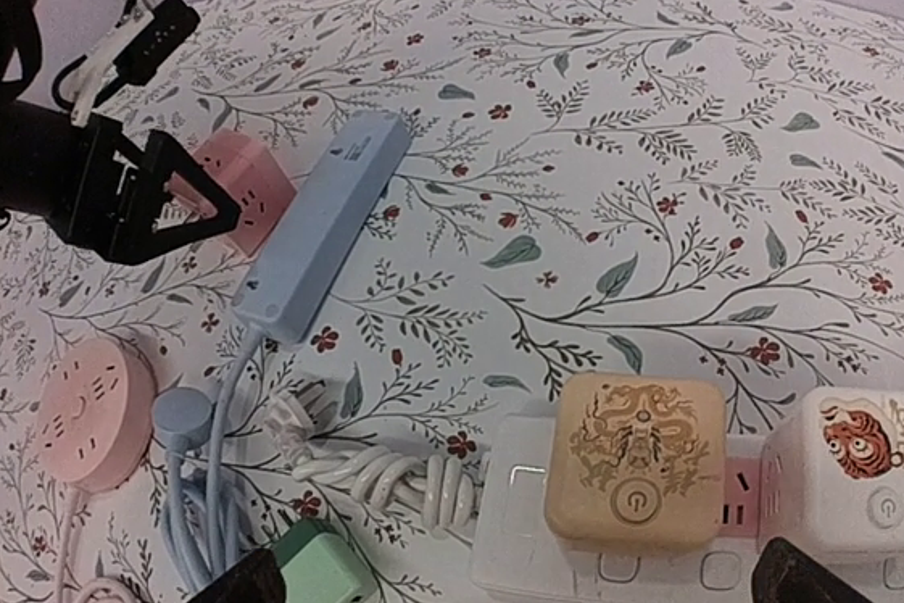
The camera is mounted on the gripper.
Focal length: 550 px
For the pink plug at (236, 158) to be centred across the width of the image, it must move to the right.
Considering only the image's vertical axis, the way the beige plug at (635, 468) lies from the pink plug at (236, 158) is down.
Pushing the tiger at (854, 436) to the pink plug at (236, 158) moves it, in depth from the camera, farther
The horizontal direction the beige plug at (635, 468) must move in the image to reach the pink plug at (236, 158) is left.
